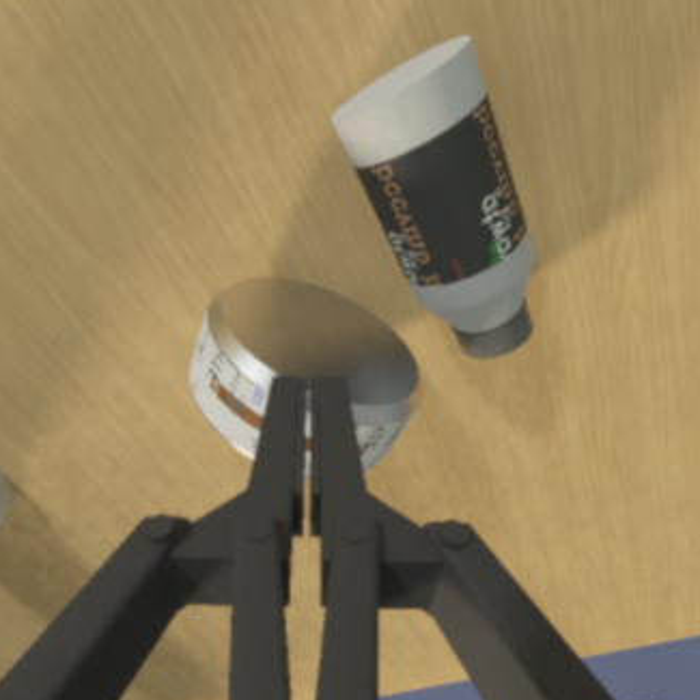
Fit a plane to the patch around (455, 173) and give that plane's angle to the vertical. Roughly 80 deg
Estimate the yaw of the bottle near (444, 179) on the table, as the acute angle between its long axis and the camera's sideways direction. Roughly 64 deg
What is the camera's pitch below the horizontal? Roughly 57 deg
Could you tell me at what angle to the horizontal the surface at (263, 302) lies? Roughly 90 deg
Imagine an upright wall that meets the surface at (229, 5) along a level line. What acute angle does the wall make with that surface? Roughly 90 deg
